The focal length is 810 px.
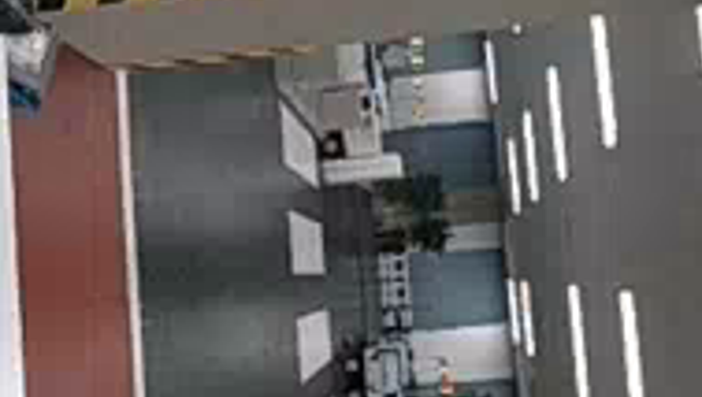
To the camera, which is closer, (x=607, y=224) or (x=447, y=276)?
(x=607, y=224)

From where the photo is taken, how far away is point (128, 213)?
3.306 metres

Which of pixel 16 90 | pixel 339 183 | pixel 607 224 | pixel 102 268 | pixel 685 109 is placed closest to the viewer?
pixel 16 90

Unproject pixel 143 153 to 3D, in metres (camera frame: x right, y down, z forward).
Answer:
(-0.912, -0.194, 3.541)

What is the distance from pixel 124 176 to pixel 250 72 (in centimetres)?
277.7

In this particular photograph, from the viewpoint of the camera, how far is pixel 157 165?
12.171ft

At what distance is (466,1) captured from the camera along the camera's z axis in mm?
2677

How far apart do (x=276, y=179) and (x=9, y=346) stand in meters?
5.870

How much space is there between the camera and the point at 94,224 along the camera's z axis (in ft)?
9.713

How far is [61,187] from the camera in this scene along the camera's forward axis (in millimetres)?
2736

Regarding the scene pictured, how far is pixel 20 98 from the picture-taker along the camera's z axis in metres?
2.261

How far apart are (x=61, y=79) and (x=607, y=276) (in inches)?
218.20

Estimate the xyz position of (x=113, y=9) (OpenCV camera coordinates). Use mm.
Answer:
(-727, -578, 2473)

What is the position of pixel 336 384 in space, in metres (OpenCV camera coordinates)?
(-0.166, 2.038, 8.803)

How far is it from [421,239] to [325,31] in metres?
9.278

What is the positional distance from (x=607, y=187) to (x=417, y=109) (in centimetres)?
552.7

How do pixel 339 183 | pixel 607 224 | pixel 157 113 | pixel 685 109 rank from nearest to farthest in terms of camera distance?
pixel 157 113
pixel 685 109
pixel 607 224
pixel 339 183

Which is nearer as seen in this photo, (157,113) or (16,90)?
(16,90)

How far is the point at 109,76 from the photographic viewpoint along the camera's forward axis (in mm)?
3266

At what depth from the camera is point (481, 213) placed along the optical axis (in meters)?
11.930

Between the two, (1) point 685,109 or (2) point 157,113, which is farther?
(1) point 685,109

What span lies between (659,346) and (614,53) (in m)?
2.245

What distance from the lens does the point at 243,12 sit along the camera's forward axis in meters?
2.573
